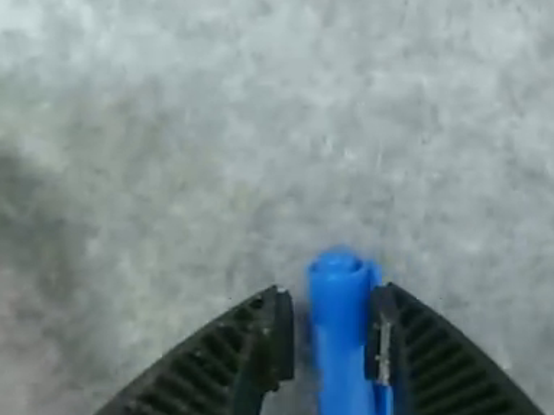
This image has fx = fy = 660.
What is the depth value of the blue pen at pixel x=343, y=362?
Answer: approx. 12.2cm
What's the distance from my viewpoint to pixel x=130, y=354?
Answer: approx. 13.9cm
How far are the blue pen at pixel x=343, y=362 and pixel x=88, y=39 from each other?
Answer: approx. 7.5cm
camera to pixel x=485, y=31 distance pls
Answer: approx. 11.5cm
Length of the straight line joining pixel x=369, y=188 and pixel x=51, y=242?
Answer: approx. 6.4cm
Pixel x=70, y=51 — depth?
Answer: approx. 12.5cm
